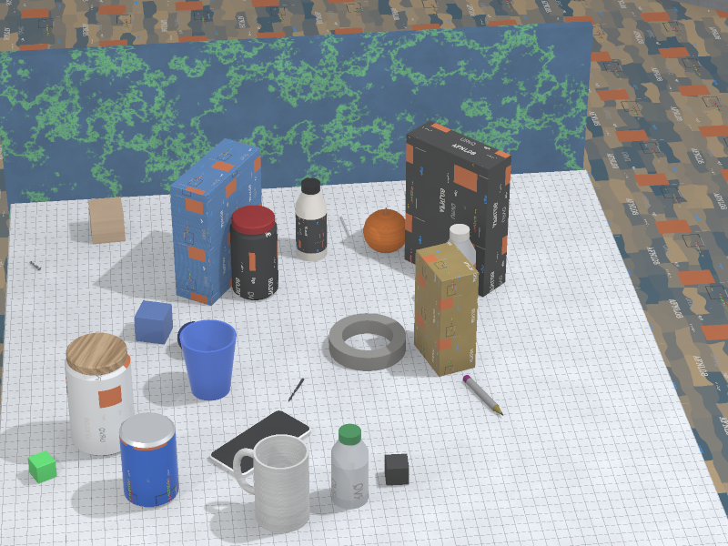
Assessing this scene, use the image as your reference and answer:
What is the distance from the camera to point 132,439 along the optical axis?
268.3 cm

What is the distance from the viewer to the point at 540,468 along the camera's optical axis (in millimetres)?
2809

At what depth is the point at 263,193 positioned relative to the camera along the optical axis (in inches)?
134.12

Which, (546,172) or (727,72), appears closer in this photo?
(546,172)

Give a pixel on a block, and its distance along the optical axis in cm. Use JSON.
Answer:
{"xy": [42, 467], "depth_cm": 276.7}

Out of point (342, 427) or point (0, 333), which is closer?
point (342, 427)

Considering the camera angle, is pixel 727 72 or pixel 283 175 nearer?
pixel 283 175

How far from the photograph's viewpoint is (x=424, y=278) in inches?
116.05

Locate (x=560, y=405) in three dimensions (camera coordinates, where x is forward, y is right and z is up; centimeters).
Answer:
(292.7, 28.0, -18.9)

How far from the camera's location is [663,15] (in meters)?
5.333

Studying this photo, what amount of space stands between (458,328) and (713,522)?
0.475 meters

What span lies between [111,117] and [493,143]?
0.651 metres

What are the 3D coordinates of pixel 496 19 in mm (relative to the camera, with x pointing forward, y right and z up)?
(5313, 344, 658)

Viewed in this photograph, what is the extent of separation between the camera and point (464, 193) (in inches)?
121.34

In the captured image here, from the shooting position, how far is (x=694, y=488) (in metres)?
2.774

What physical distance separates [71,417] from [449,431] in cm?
52.6

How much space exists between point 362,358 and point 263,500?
37.4 cm

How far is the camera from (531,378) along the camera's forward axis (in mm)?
2981
